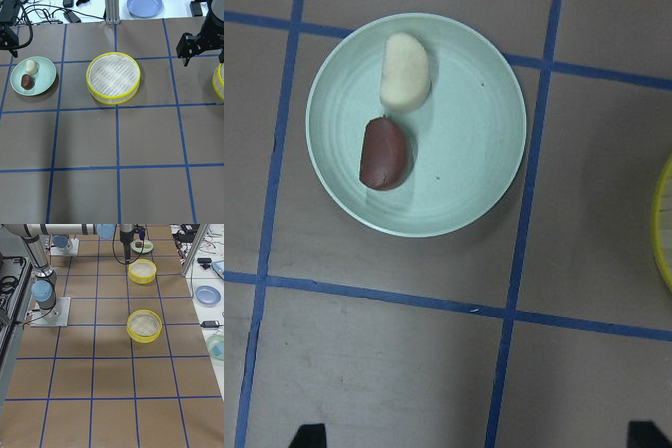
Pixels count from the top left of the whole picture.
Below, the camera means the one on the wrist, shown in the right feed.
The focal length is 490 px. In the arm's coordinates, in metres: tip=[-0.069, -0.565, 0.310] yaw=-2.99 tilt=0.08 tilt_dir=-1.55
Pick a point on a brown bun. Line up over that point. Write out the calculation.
Brown bun: pixel (384, 152)
Where the gripper would land: (445, 307)
Offset right in the image ≈ -0.053 m
Offset up in the image ≈ 0.143 m
Image right, in the arm's axes = (cos(yaw), sin(yaw)) = (cos(-2.99), sin(-2.99)) = (-0.989, -0.151)
Image up, in the arm's axes = (-sin(yaw), cos(yaw)) = (0.151, -0.989)
Move = offset right · image right + offset up · image up = -0.053 · (-0.989, -0.151) + 0.143 · (0.151, -0.989) = (0.074, -0.133) m
New position = tip + move = (-0.069, -0.565) + (0.074, -0.133) = (0.005, -0.698) m
Distance to move = √(0.074² + (-0.133)²) = 0.152 m
Already lined up (within 0.02 m)? 0.152 ≥ 0.02, so no
